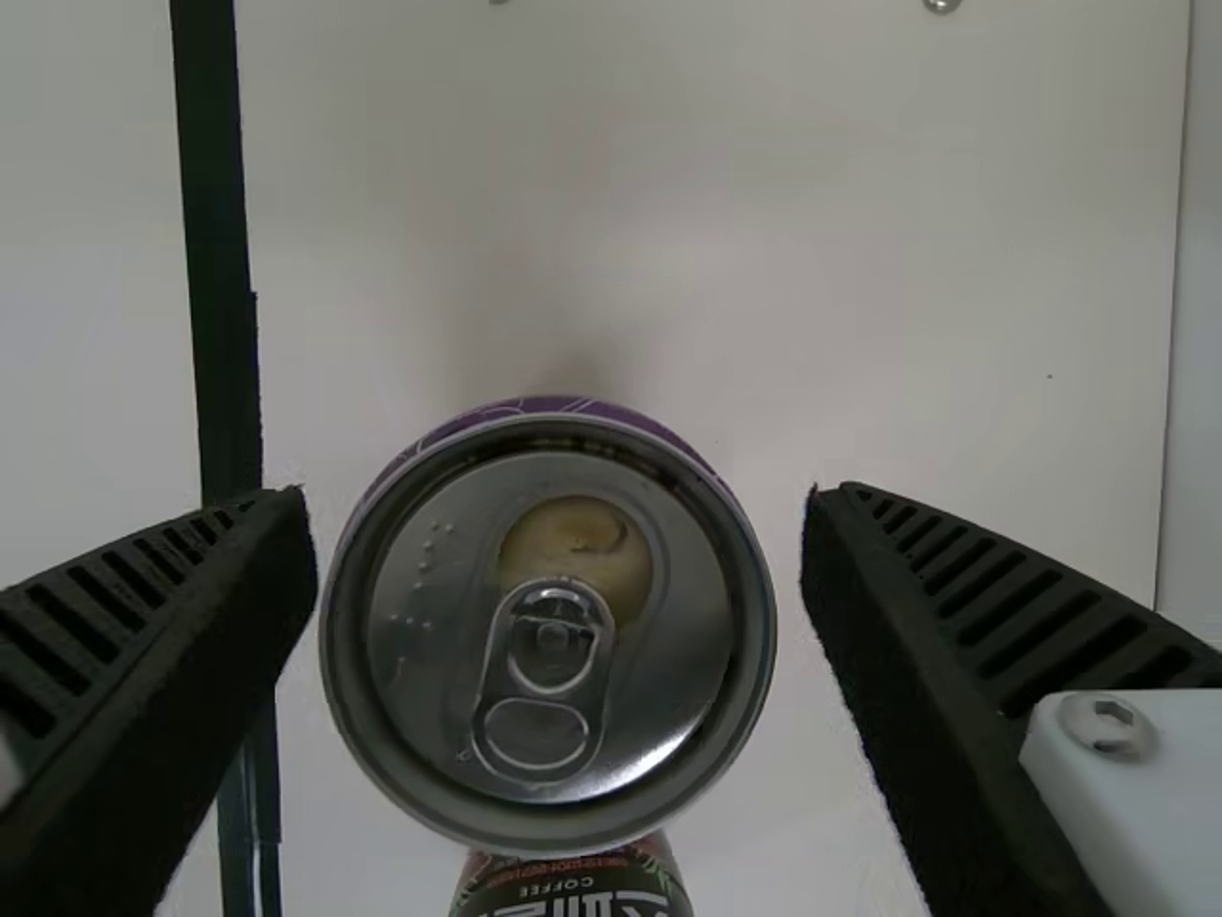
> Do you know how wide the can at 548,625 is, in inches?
Approximately 2.2 inches
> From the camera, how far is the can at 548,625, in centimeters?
Approximately 9.0 centimeters
